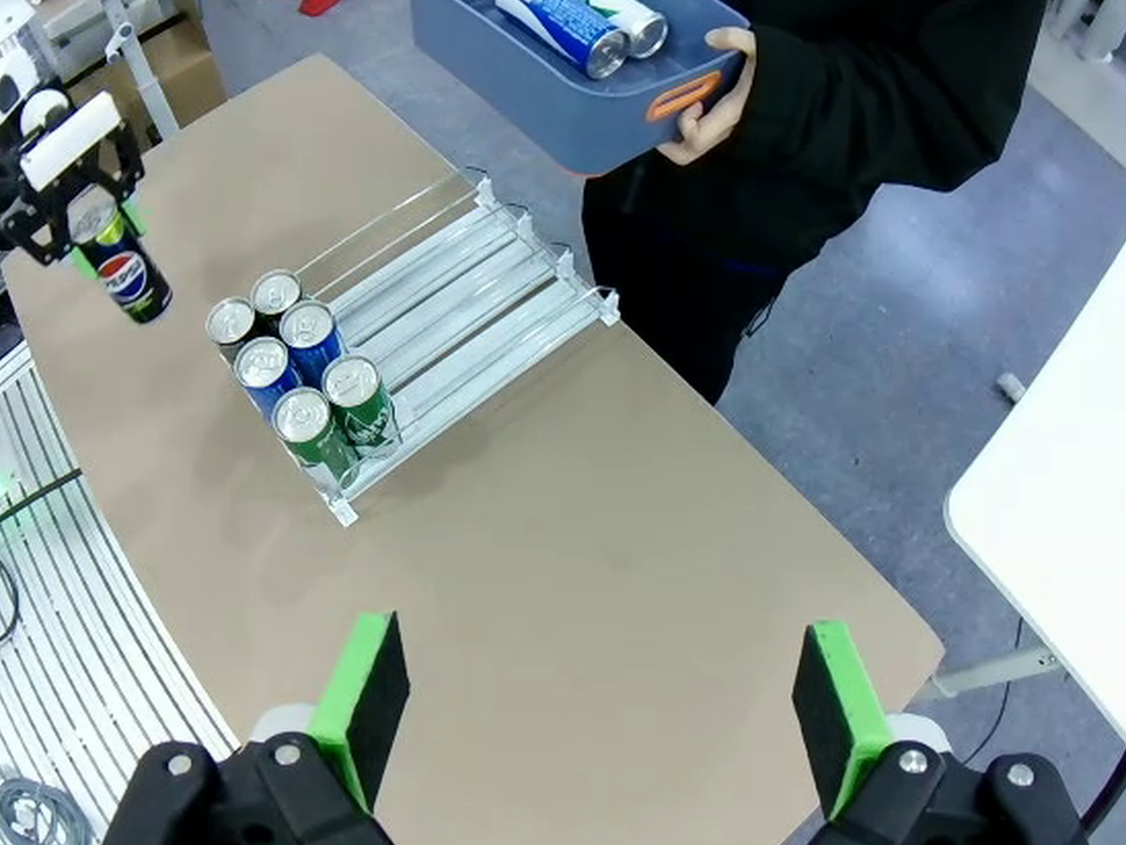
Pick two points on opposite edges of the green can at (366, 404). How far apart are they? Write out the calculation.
Actual size ≈ 5.4 cm
Edge pixels: (335, 418), (390, 395)
Size in the image = √((390 - 335)² + (418 - 395)²) = 60 px
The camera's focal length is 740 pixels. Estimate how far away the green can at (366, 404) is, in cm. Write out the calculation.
Depth = focal length × actual size / size in the image = 740 × 5.4 / 60 = 66.6 cm
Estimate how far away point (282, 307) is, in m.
0.666
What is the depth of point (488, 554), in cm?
70.9
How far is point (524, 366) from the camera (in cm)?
78.9
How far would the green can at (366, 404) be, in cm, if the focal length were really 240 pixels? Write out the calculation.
Depth = focal length × actual size / size in the image = 240 × 5.4 / 60 = 21.6 cm
